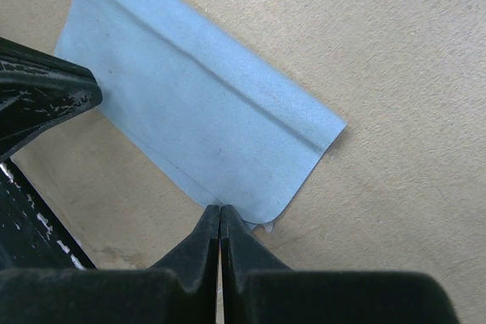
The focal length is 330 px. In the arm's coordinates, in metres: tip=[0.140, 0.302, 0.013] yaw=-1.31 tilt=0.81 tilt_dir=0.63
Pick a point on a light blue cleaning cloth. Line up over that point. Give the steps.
Light blue cleaning cloth: at (235, 133)
Spot straight below the gripper: (223, 209)
Error right in the image ~ 0.006 m
Error up in the image ~ 0.036 m
Image right, in the arm's axes = (cos(yaw), sin(yaw)) = (cos(-1.31), sin(-1.31)) = (0.258, -0.966)
Image up, in the arm's axes = (-sin(yaw), cos(yaw)) = (0.966, 0.258)
Move = error right * image right + error up * image up = 0.006 * (0.258, -0.966) + 0.036 * (0.966, 0.258) = (0.036, 0.003) m
Target = tip + move = (0.140, 0.302) + (0.036, 0.003) = (0.176, 0.305) m
Length of the move = sqrt(0.036**2 + 0.003**2) = 0.036 m
Lined up already (within 0.02 m)? 0.036 >= 0.02, so no
